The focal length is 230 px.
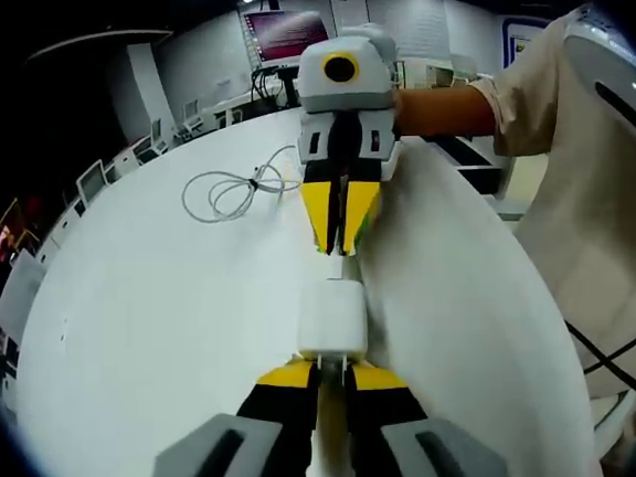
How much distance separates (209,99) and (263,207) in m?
4.60

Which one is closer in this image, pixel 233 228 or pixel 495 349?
pixel 495 349

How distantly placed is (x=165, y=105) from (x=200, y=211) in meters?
4.23

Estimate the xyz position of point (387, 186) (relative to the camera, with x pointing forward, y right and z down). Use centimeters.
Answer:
(24.6, 7.6, -5.9)

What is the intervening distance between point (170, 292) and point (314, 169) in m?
0.18

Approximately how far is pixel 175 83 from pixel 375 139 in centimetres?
499.3

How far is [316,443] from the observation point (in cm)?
8.6

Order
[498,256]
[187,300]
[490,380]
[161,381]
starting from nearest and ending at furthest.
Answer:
[490,380] → [161,381] → [498,256] → [187,300]

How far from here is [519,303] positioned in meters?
0.12

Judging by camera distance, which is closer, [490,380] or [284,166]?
[490,380]

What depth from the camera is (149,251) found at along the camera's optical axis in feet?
0.84

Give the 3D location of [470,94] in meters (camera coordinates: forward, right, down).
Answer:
(0.237, 0.219, -0.215)

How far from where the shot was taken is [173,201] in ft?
1.13

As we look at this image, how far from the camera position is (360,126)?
187 millimetres

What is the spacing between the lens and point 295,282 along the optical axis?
177 millimetres

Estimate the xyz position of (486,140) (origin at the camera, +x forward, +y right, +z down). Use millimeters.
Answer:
(421, 404, -246)

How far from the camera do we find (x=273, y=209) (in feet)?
0.83

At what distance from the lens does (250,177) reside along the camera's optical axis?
1.081 ft

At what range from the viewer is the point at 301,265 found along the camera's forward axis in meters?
0.19

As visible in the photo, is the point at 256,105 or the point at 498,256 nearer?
the point at 498,256

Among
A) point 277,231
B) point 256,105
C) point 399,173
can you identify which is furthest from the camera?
point 256,105

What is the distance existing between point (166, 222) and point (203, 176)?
12.7cm

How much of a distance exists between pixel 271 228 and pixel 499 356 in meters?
0.22
